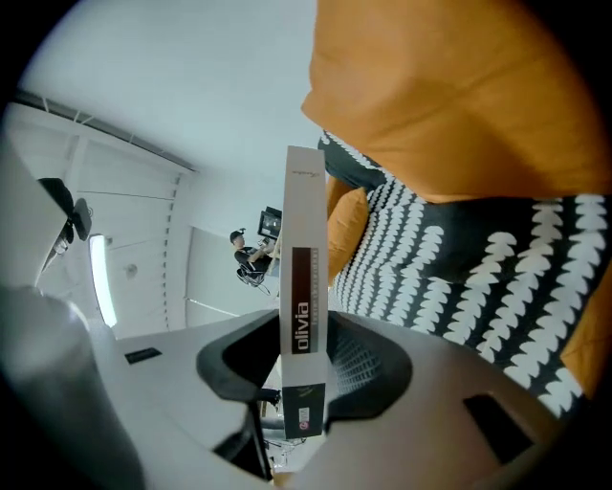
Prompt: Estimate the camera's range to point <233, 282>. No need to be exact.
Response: 280 cm

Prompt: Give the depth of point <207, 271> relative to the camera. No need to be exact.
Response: 272 cm

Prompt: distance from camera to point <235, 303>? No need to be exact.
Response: 289 cm

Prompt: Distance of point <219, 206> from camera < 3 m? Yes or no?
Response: Yes

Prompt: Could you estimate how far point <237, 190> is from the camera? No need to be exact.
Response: 236 cm

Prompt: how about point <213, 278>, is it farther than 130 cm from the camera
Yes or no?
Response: Yes

